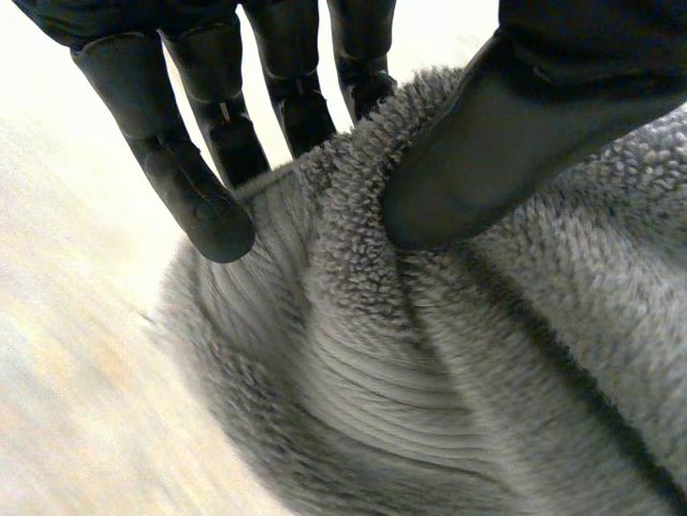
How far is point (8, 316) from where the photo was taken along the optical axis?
1.613ft

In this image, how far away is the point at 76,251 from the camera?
52.1 cm

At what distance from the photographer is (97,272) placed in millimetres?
522

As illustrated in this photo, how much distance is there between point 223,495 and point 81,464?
0.166m

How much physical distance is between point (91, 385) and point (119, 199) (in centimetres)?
23.3

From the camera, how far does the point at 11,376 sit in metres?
0.481

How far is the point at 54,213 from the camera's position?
0.524m

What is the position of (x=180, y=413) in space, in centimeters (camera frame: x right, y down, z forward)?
(-20.0, 18.5, 51.2)

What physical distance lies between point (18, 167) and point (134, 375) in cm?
30.1

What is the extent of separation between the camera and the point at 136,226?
1.779 feet

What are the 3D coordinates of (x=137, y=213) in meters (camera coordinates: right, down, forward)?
(-0.269, -0.063, 0.546)

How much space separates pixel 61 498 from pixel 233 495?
0.188 m

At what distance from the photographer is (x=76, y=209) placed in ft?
1.741

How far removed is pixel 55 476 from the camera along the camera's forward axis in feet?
1.549

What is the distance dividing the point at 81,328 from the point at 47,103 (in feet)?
0.984

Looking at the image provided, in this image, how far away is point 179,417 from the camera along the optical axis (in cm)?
51.1

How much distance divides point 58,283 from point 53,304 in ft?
0.087

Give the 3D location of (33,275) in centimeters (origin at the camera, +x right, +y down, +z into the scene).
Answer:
(-37.6, 1.7, 50.5)
